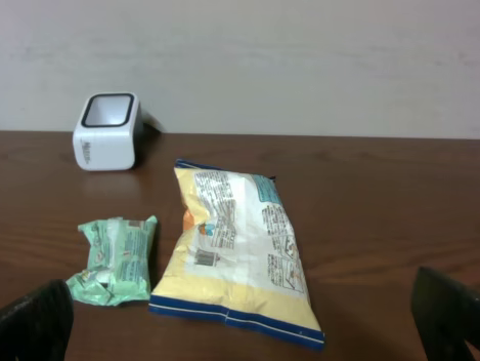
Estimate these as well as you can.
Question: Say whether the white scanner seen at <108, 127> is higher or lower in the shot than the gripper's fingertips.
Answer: higher

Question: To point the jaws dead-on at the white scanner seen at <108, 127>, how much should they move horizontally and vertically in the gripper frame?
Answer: left: 186 mm, down: 56 mm

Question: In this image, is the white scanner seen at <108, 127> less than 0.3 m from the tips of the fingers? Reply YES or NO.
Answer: NO

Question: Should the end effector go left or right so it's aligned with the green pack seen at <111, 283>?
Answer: left

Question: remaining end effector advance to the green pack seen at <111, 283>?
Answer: about 144 mm

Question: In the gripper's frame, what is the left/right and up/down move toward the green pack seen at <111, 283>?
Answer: left: 104 mm, down: 119 mm

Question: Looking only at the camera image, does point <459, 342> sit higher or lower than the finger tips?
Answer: lower

